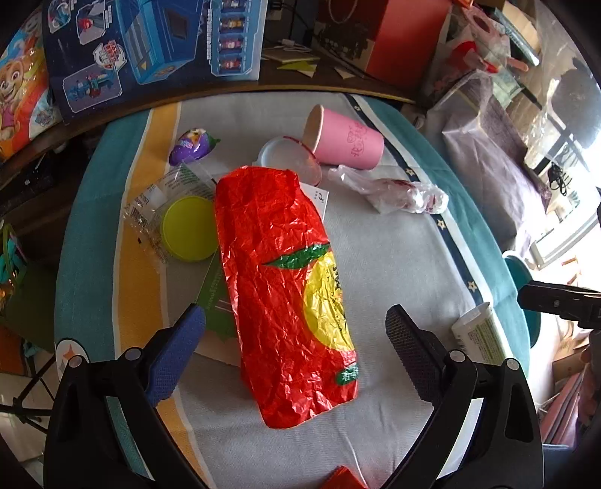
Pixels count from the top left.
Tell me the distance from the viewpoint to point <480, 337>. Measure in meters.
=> 0.147m
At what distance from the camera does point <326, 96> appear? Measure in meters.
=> 0.372m
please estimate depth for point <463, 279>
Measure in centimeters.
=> 22.0cm
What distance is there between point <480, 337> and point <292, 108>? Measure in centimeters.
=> 40.2cm
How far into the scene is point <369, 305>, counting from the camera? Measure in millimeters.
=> 192mm
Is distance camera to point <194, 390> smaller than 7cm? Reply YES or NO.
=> NO
